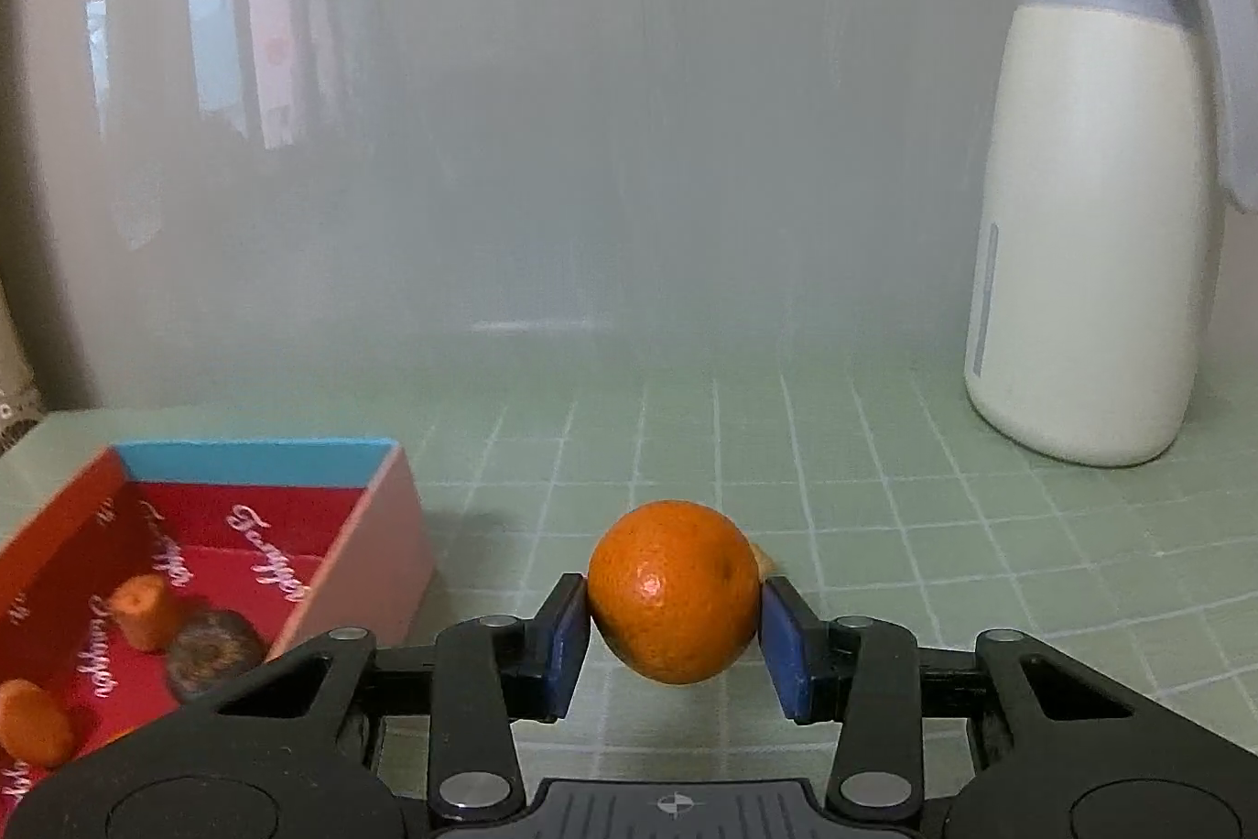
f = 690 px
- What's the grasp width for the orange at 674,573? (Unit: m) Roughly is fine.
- Around 0.03 m, I'd say.
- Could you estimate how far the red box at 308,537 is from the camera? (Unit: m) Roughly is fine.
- 0.25 m.
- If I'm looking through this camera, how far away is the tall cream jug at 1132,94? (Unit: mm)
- It's about 205 mm away.
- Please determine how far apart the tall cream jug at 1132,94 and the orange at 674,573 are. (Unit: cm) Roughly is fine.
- I'd say 25 cm.
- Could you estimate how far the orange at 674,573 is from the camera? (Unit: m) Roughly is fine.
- The orange at 674,573 sits about 0.12 m away.
